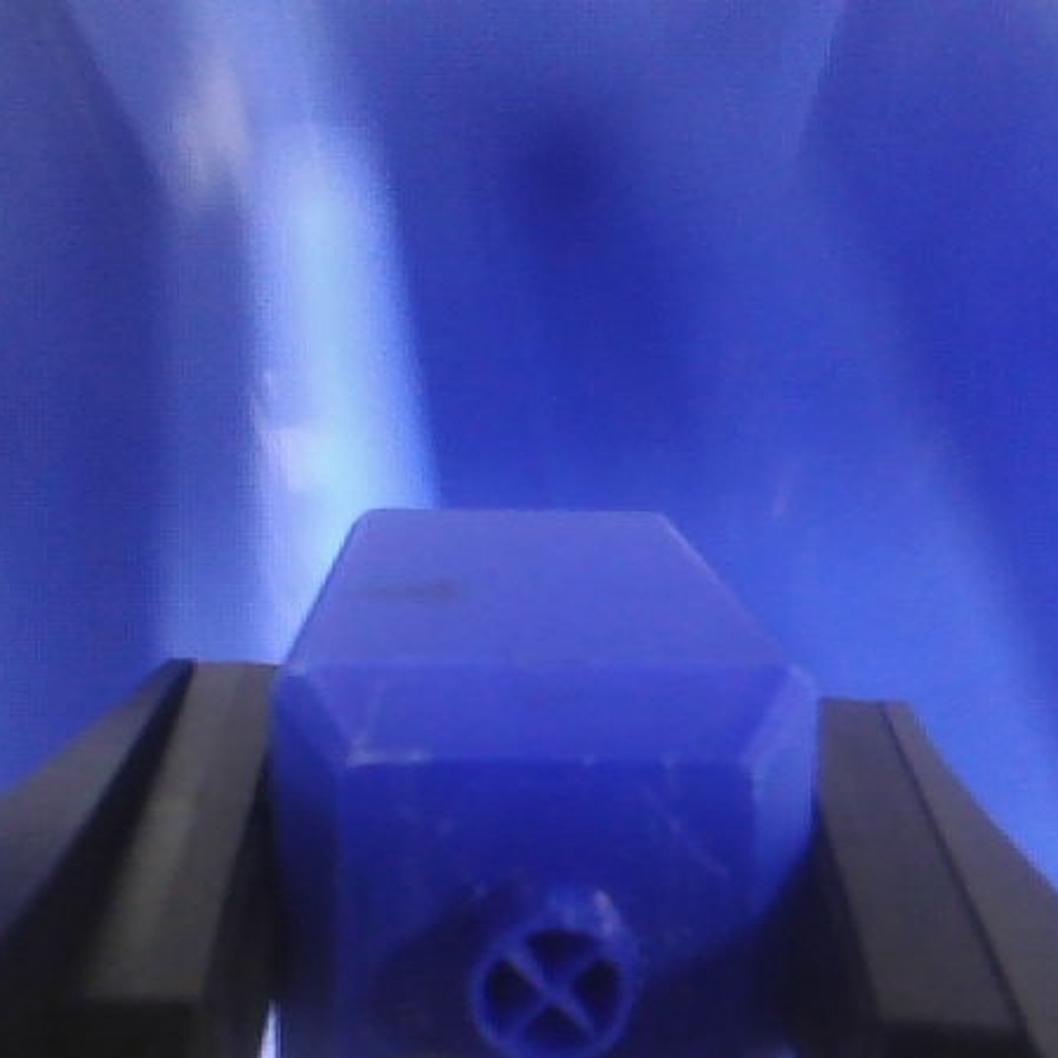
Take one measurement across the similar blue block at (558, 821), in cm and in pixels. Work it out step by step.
True span ≈ 4.0 cm
Opposite edges: (279, 821), (807, 821)
Apparent span = 807 − 279 = 528 px
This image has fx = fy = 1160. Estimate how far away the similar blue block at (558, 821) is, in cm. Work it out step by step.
Distance from the camera = focal length × true span ÷ apparent span = 1160 × 4.0 ÷ 528 = 8.8 cm
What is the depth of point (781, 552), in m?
0.390
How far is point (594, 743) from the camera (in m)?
0.081
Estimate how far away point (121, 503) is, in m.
0.387
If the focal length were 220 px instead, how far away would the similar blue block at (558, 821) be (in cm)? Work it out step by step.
Distance from the camera = focal length × true span ÷ apparent span = 220 × 4.0 ÷ 528 = 1.7 cm
